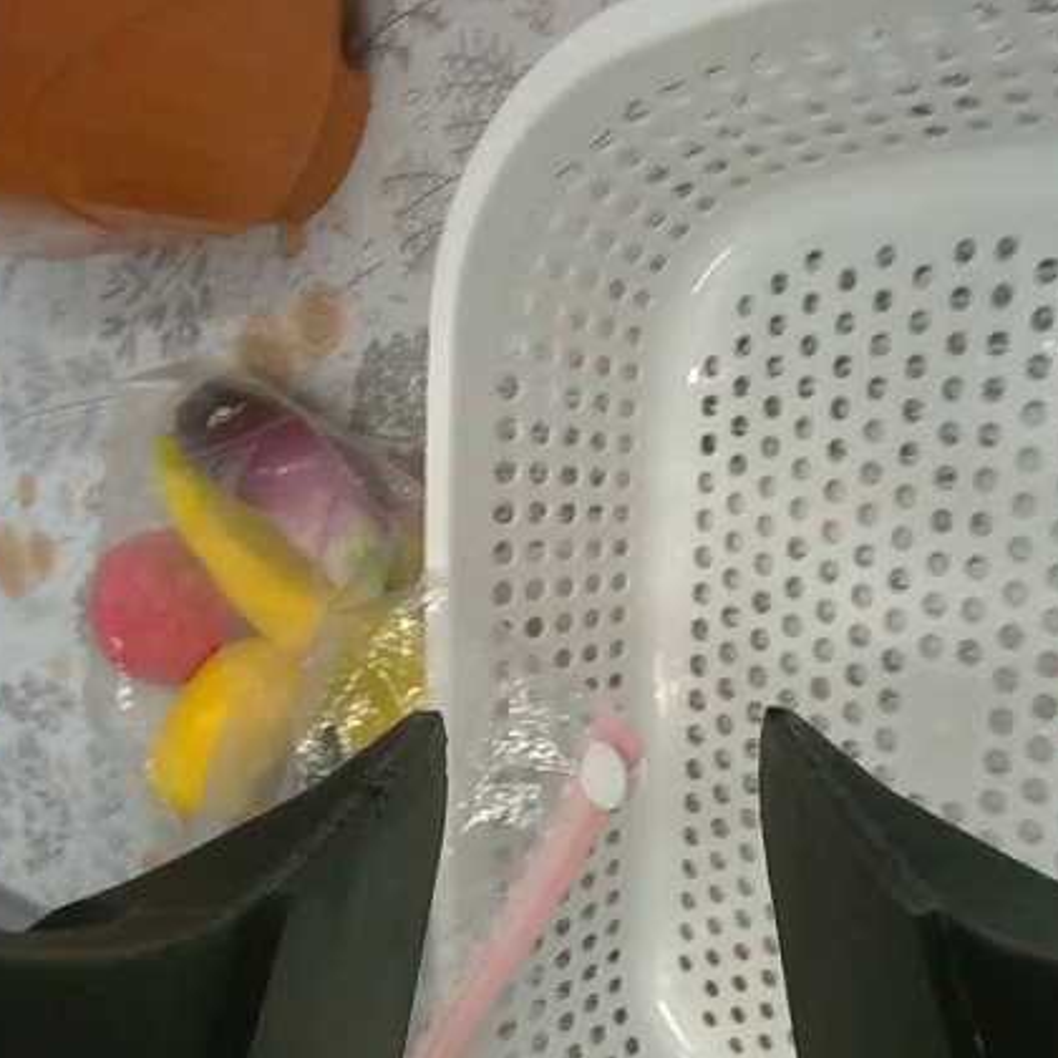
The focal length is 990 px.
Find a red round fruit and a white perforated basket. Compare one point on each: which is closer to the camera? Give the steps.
Red round fruit: at (159, 610), depth ≈ 41.4 cm
White perforated basket: at (920, 376), depth ≈ 27.3 cm
Comparison: 27.3 < 41.4
Answer: white perforated basket
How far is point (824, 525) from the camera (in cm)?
29.4
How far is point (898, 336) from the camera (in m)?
0.273
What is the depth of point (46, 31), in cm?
27.0
